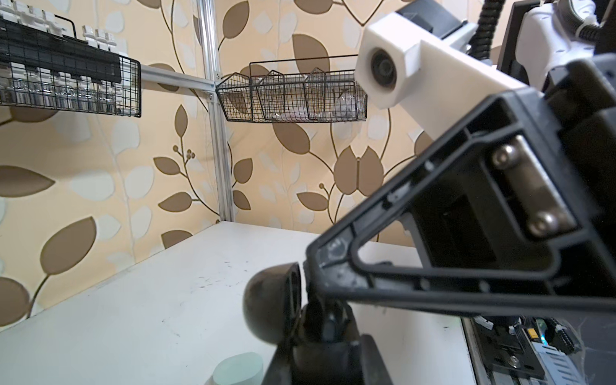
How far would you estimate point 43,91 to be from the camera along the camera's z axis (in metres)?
0.376

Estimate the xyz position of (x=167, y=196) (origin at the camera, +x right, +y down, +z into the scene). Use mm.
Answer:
(-385, 12, 741)

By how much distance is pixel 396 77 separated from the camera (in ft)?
0.444

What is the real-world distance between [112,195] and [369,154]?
63.8 cm

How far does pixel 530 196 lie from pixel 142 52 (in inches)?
32.11

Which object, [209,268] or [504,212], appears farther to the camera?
[209,268]

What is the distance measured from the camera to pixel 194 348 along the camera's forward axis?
38.3 centimetres

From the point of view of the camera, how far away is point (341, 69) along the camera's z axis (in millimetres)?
705

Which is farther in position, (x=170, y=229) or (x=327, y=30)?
(x=170, y=229)

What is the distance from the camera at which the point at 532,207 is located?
71mm

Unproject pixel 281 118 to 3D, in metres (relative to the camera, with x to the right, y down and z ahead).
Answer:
(-0.069, -0.186, 0.714)

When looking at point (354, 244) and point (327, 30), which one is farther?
point (327, 30)

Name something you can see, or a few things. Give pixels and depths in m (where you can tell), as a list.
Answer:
- black charging case (268, 305)
- shut mint case (237, 375): 0.309 m

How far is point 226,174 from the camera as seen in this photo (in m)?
0.921

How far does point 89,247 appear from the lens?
0.575 m

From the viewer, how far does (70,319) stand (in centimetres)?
46.2

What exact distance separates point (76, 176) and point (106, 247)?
15.5 cm

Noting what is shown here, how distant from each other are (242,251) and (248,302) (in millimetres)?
616
